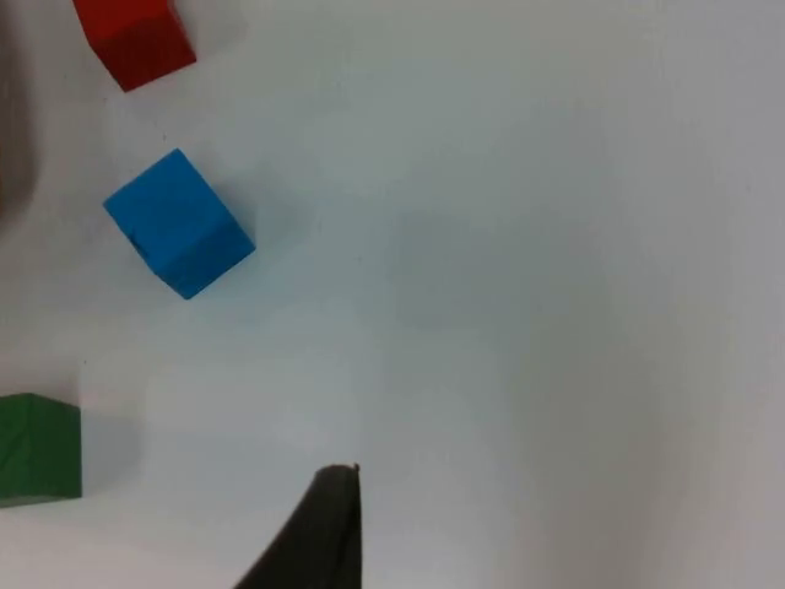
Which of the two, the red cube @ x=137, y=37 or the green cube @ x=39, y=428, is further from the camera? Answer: When the red cube @ x=137, y=37 and the green cube @ x=39, y=428 are compared by camera distance, the farther is the red cube.
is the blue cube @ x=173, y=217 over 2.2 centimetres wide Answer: Yes
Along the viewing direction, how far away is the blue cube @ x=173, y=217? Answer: In camera coordinates, the blue cube @ x=173, y=217 has a depth of 38.0 centimetres.
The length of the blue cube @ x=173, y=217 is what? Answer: The length of the blue cube @ x=173, y=217 is about 6.7 centimetres.
